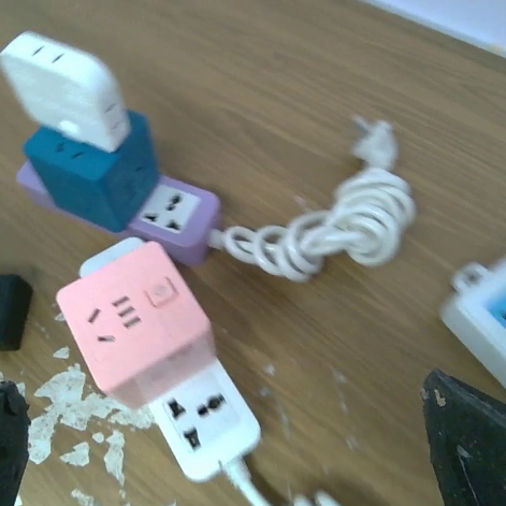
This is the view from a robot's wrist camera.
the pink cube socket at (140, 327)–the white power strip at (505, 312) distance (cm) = 22.1
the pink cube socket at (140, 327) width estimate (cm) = 5.8
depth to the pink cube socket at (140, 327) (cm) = 20.0
